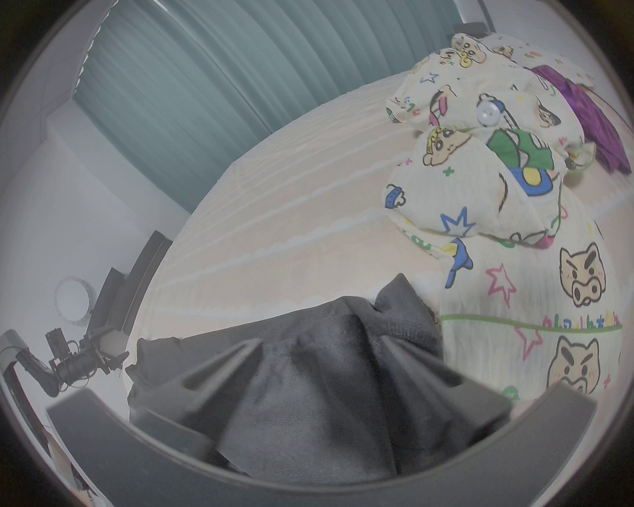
[request] Give the depth of pixel (x=220, y=224) relative to the camera.
[reply] 37.4 cm
[request] Straight-line distance, pixel (x=359, y=185) to pixel (x=175, y=230)?
[reply] 253.4 cm
[request] Please tell me the depth of pixel (x=412, y=148) as seen from the camera.
[reply] 17.2 cm
[request] please estimate depth for pixel (x=359, y=185)
[reply] 18.6 cm
